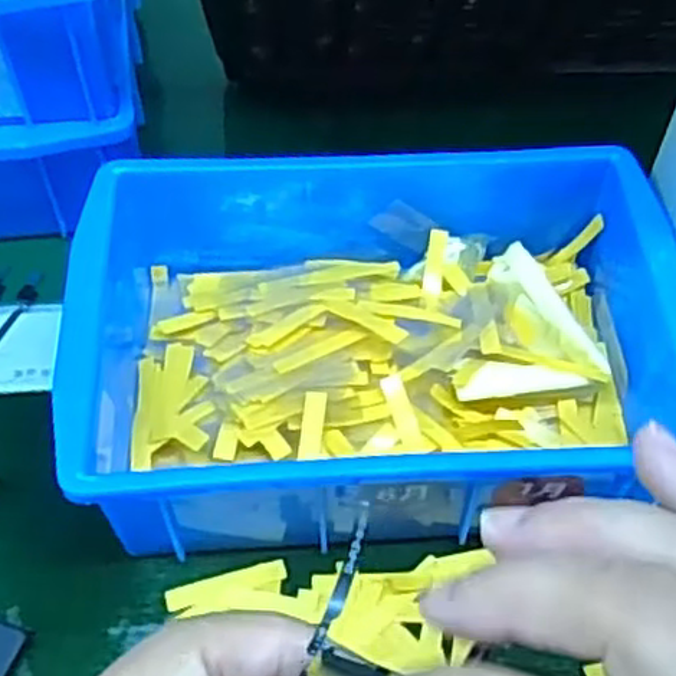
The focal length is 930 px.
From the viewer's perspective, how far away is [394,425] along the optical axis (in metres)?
0.321

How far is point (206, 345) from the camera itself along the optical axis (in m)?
0.340

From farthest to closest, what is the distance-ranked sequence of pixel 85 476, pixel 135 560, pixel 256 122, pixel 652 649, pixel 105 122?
1. pixel 256 122
2. pixel 105 122
3. pixel 135 560
4. pixel 85 476
5. pixel 652 649

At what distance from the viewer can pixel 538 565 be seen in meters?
0.164

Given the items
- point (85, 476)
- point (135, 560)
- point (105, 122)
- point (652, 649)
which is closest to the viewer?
point (652, 649)

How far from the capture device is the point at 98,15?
337 millimetres

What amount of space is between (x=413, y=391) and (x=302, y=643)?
150 mm

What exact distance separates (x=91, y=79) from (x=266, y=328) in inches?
4.34

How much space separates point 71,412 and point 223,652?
117 millimetres

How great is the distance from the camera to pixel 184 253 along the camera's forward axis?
1.251 ft

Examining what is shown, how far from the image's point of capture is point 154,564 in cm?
31.5

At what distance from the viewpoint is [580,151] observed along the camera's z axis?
341 millimetres

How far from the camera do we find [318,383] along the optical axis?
1.063ft

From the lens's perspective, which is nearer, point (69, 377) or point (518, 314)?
point (69, 377)

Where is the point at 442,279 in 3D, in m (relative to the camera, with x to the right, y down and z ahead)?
(0.041, -0.023, 0.365)

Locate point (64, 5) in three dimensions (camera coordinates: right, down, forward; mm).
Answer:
(-91, -111, 319)

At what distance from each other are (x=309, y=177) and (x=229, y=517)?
0.436 ft

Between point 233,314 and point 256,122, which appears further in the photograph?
point 256,122

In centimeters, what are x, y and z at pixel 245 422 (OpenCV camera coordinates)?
(-3.1, 2.9, 31.6)

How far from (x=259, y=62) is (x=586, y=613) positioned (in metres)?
0.365

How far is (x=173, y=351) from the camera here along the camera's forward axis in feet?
1.124

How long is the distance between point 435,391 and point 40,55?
7.12 inches

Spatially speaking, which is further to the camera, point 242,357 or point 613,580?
point 242,357
